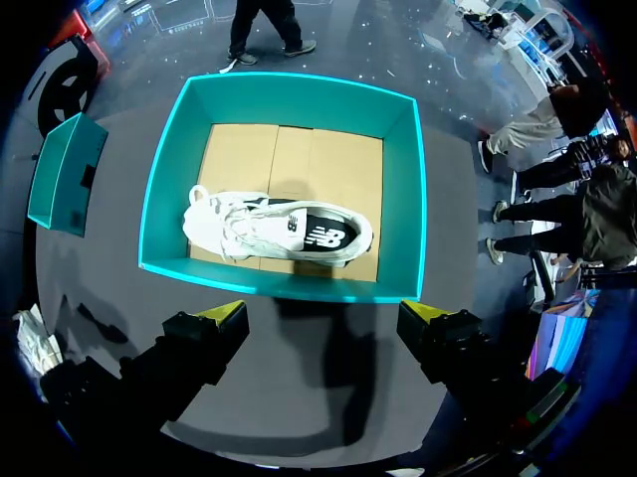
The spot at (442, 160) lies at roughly 42.9 cm from the camera.
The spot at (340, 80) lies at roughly 25.5 cm from the camera.
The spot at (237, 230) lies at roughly 26.7 cm from the camera.
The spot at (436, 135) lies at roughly 43.6 cm from the camera.
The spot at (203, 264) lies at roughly 29.4 cm from the camera.
